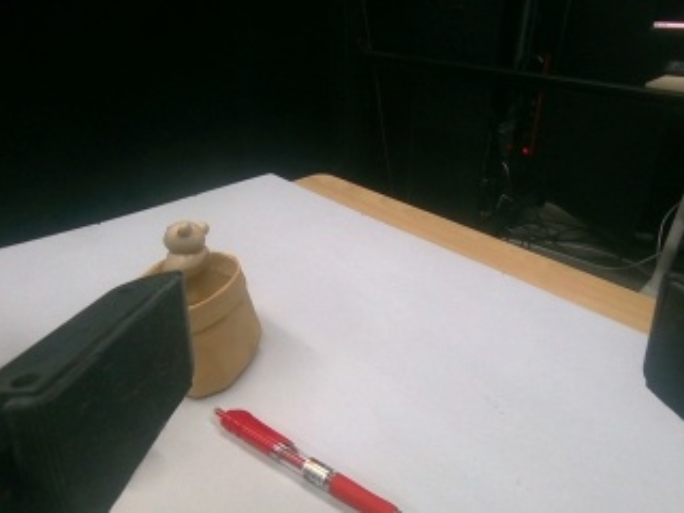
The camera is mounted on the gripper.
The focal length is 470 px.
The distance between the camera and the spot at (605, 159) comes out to 1.693 m.
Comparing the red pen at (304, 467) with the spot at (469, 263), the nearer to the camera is the red pen at (304, 467).
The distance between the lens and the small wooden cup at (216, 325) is 0.304 m.
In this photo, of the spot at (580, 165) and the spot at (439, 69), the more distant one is the spot at (580, 165).
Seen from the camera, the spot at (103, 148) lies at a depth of 1.012 m.
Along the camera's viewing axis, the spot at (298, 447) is 0.287 m out.
